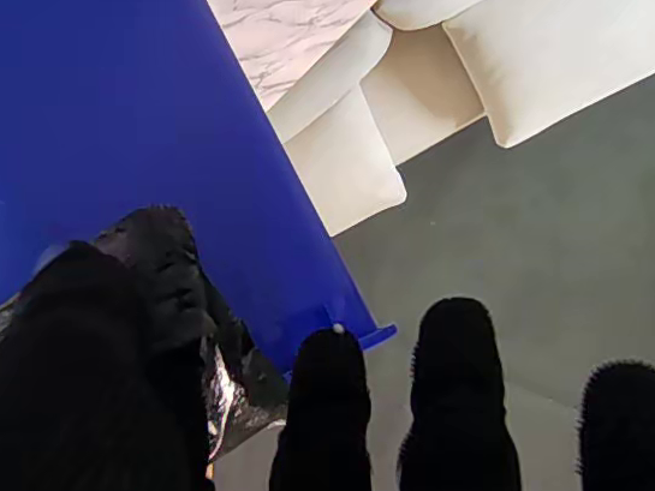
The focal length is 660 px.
Estimate the camera's range to pixel [596, 19].
Answer:
23.4 inches.
How far back from the lens is pixel [406, 155]?
Answer:
29.2 inches.
If you stretched a string from pixel [406, 155] straight to pixel [87, 215], how long would it be?
Answer:
21.5 inches.
is pixel [466, 63] nearer to camera compared to pixel [87, 215]
Reply YES or NO.
Answer:
NO.
does pixel [457, 286] exceed 15 inches in distance from the camera
Reply YES or NO.
Answer:
YES.
Could you check if pixel [430, 61] is closer to the camera than 20 inches? Reply YES or NO.
Answer:
NO.
